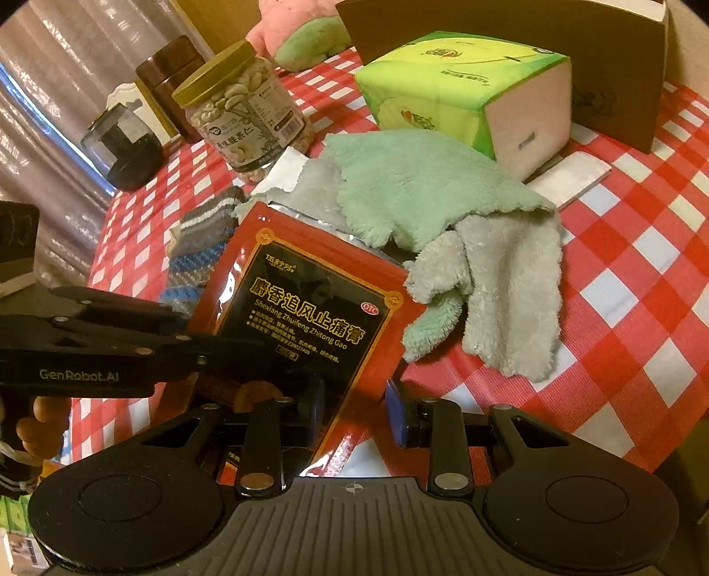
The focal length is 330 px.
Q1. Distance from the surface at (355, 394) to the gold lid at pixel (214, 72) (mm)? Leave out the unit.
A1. 278

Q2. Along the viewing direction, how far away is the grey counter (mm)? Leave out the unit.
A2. Can't see any grey counter

